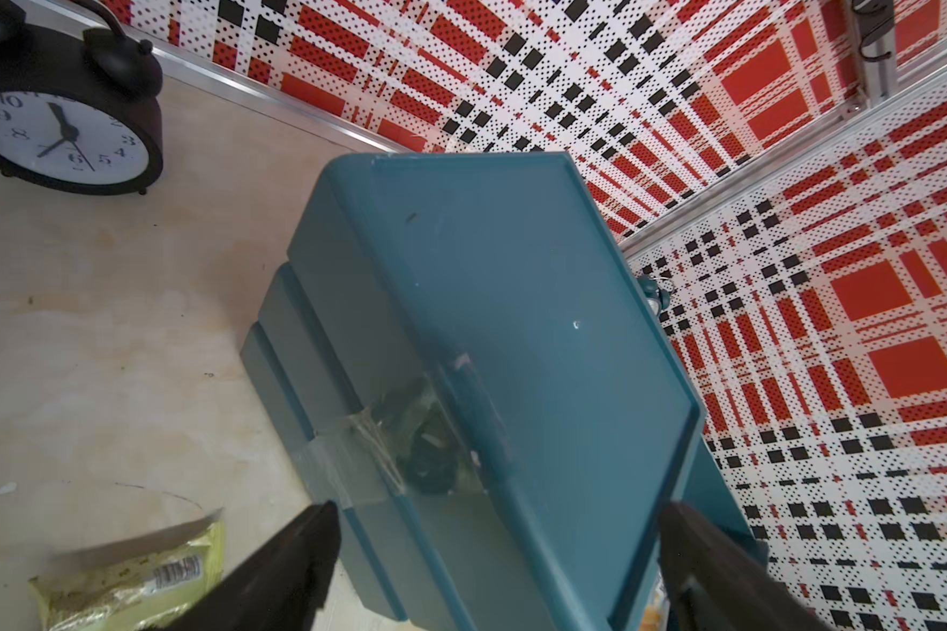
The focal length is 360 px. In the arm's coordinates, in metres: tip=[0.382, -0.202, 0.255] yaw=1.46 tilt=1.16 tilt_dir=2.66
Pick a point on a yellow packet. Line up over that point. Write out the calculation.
Yellow packet: pixel (120, 599)
Where the gripper would land: (275, 544)
Gap right in the image ~ -0.072 m
Gap up in the image ~ -0.024 m
Image right, in the arm's axes = (cos(yaw), sin(yaw)) = (cos(1.46), sin(1.46)) = (0.111, 0.994)
Image up, in the arm's axes = (-sin(yaw), cos(yaw)) = (-0.994, 0.111)
Move = gap right * image right + gap up * image up = -0.072 * (0.111, 0.994) + (-0.024) * (-0.994, 0.111) = (0.016, -0.074) m
Target = tip + move = (0.382, -0.202) + (0.016, -0.074) = (0.398, -0.276) m
Length of the move = sqrt(0.016**2 + (-0.074)**2) = 0.076 m
Already lined up (within 0.02 m)? 0.076 >= 0.02, so no
